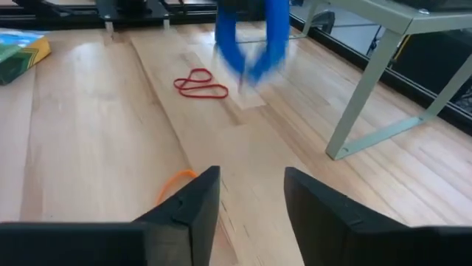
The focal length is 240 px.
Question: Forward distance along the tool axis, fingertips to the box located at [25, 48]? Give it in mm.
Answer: 238 millimetres

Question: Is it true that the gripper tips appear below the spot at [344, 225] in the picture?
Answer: no

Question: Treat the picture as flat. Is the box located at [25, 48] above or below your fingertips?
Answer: above

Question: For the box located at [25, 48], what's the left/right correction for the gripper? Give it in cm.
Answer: 28.8 centimetres to the left

